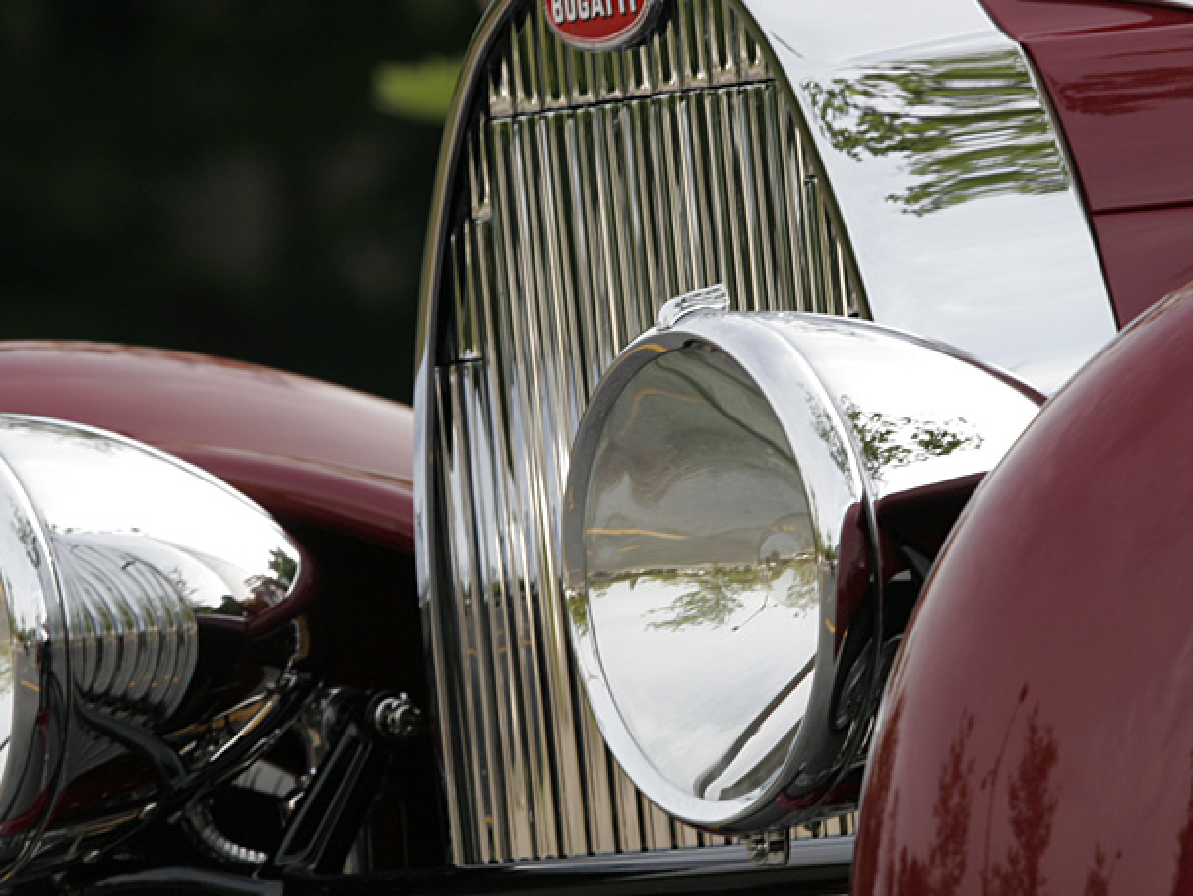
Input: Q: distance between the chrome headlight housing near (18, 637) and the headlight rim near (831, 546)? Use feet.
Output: 1.5 feet
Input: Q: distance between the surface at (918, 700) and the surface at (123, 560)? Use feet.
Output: 1.7 feet
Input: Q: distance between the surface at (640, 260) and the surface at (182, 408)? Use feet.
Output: 1.3 feet
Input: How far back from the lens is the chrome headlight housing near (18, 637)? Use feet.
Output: 6.2 feet
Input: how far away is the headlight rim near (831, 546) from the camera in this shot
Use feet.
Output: 5.7 feet
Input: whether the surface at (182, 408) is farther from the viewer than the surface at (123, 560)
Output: Yep
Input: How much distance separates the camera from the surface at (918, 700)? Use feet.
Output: 5.4 feet
